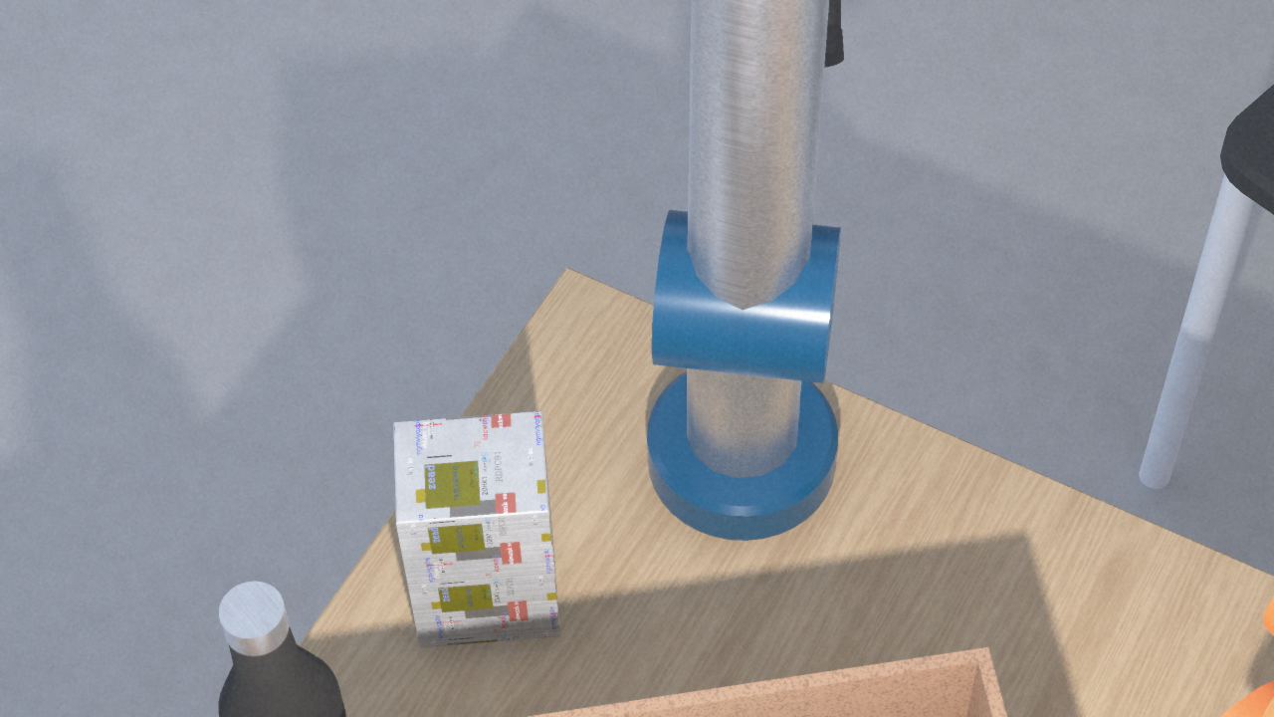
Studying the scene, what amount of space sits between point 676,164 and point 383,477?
453 mm

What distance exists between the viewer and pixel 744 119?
1.146 metres

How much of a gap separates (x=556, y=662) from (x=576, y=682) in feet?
0.055

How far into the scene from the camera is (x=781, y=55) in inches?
43.91

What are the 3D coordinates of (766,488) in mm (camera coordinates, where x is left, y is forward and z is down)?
(-74, 1376, 74)

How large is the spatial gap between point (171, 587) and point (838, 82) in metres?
0.848

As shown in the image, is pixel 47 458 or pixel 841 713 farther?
pixel 47 458

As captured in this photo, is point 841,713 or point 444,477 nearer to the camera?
point 841,713

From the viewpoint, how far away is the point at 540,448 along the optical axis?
1.274 meters

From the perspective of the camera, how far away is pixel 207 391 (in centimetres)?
226.5

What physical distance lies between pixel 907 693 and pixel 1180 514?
1.056m

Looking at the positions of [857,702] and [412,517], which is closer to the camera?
[857,702]

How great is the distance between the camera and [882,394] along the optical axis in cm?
225.0

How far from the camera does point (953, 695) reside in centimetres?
118.6

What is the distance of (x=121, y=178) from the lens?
2414 mm

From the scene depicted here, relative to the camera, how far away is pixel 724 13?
1.101m

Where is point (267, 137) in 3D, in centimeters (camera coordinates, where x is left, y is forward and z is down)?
(37.2, 244.1, -22.2)
